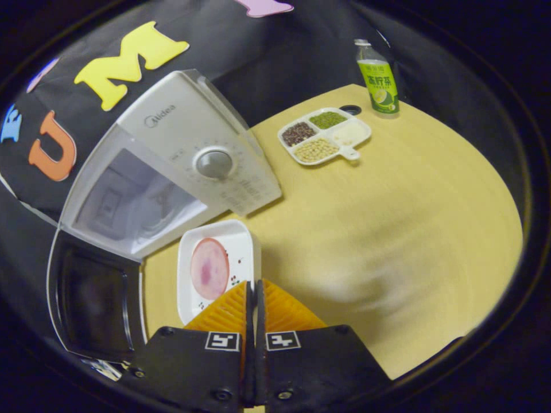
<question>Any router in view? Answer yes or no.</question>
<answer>No</answer>
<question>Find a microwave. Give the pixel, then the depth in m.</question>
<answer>(189, 160), 0.18 m</answer>
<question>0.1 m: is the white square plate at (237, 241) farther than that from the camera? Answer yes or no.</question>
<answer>Yes</answer>
